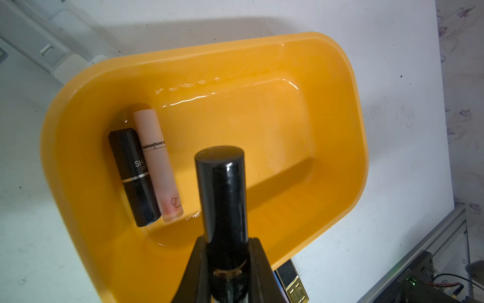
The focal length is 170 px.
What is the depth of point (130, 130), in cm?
13.6
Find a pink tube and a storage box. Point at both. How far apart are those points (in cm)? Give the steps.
Pink tube: at (159, 168), depth ≈ 14.4 cm
Storage box: at (327, 183), depth ≈ 20.5 cm
Offset across the image ≈ 17.6 cm
Depth offset = 20.5 - 14.4 = 6.1 cm
Distance = √(offset across the image² + depth offset²) = √(17.6² + 6.1²) = 18.6 cm
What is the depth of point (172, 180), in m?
0.151
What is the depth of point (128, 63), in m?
0.095
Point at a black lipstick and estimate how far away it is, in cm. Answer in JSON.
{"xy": [133, 176], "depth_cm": 13.6}
